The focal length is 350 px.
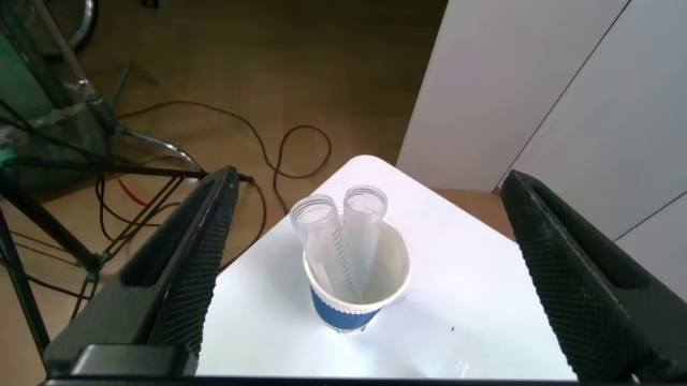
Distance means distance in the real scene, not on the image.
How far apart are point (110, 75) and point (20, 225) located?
34.70 inches

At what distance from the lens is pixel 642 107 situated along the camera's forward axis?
878 millimetres

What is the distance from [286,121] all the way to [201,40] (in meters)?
0.830

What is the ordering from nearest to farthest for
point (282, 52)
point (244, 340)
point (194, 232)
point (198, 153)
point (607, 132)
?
point (194, 232) → point (244, 340) → point (607, 132) → point (198, 153) → point (282, 52)

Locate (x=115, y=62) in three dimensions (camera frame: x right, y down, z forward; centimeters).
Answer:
(-113.0, -65.8, 175.0)

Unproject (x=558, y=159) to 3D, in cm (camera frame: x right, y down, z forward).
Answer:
(70.5, -10.4, 109.8)

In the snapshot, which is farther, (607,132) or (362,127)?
(362,127)

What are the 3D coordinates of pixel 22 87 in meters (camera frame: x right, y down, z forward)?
(-1.025, -0.340, 1.118)

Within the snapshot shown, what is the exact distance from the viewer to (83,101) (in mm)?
1142

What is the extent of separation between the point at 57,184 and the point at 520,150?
1.608 meters

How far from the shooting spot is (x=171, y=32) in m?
1.949

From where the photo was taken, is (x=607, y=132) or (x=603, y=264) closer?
(x=603, y=264)

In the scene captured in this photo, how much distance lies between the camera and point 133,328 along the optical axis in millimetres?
65

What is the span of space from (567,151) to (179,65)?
1.758m

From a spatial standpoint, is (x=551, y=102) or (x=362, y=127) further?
(x=362, y=127)

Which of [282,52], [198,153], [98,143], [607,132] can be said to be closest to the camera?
[607,132]

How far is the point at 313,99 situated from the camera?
1.676 m

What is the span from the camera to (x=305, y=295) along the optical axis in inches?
12.64

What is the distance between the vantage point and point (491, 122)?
108.5cm

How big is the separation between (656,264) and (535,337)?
3.347 ft

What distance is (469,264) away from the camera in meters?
0.352

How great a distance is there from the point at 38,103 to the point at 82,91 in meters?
0.220

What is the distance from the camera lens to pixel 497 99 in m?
1.014
